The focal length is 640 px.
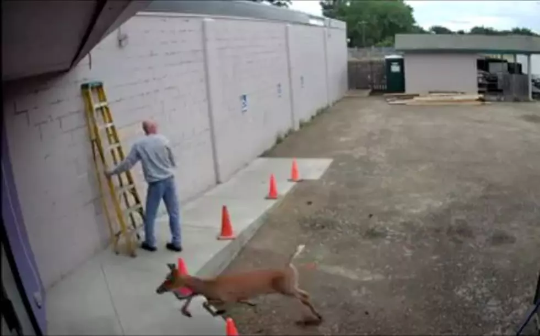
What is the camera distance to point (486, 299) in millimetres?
6512

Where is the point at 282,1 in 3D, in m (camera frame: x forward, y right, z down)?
(32.78, 0.67, -8.59)

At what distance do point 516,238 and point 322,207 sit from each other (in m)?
3.06

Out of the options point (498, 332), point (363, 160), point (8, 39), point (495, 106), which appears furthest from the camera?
point (495, 106)

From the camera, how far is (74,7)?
4.99 meters

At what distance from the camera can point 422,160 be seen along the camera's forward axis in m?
13.9

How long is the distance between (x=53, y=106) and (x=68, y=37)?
1.32 meters

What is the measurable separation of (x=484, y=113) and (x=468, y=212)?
12810 millimetres

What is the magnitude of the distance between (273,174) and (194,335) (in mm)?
7211

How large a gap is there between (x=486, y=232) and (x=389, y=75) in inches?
846

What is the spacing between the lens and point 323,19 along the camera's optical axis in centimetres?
2591

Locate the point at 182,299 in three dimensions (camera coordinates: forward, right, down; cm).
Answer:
(613, -85, 127)

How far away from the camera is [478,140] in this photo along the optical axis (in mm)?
16281

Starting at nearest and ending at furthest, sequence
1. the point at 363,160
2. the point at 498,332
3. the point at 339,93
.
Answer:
1. the point at 498,332
2. the point at 363,160
3. the point at 339,93

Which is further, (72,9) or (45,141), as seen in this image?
(45,141)

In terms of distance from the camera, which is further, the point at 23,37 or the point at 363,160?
the point at 363,160

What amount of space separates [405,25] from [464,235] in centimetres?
4581

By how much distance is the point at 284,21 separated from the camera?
60.4 feet

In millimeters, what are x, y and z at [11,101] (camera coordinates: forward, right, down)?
(6176, -2513, -650)

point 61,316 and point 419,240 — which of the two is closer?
point 61,316

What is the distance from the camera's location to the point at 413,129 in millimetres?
18516

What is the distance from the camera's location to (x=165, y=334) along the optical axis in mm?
5484

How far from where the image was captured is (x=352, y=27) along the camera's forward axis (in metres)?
52.0
